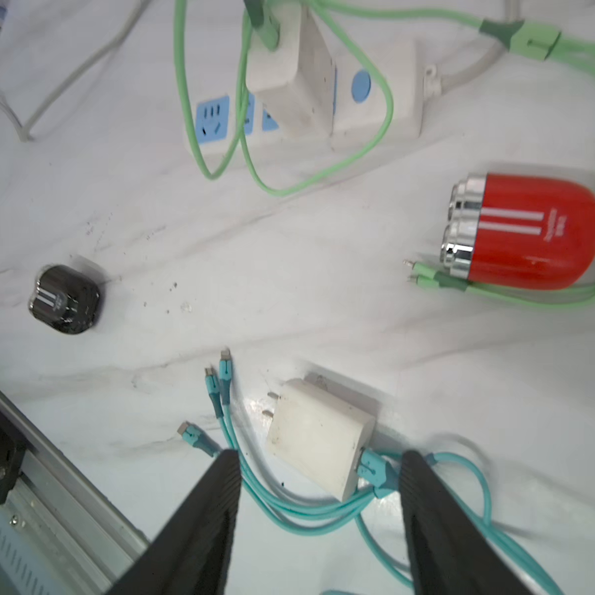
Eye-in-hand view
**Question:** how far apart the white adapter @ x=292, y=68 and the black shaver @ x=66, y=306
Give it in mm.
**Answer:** approximately 304 millimetres

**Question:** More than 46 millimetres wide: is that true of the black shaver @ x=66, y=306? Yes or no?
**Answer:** yes

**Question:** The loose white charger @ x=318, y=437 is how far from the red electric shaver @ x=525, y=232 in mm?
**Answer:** approximately 160 millimetres

